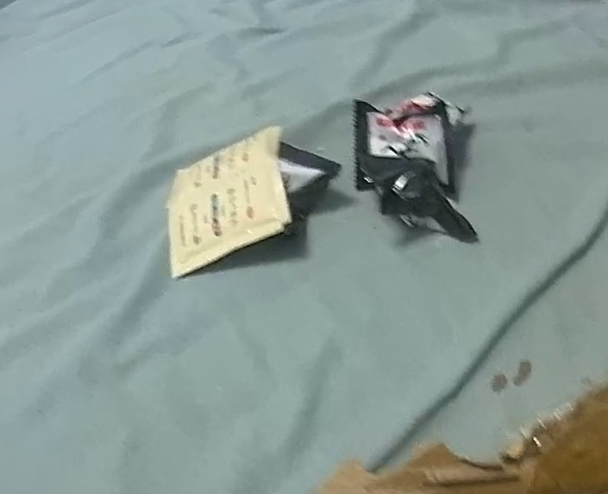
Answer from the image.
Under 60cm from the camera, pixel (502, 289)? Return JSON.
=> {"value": true}
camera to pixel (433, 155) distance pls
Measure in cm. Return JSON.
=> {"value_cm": 31.2}
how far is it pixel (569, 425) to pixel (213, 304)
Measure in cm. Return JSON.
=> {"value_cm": 19.8}
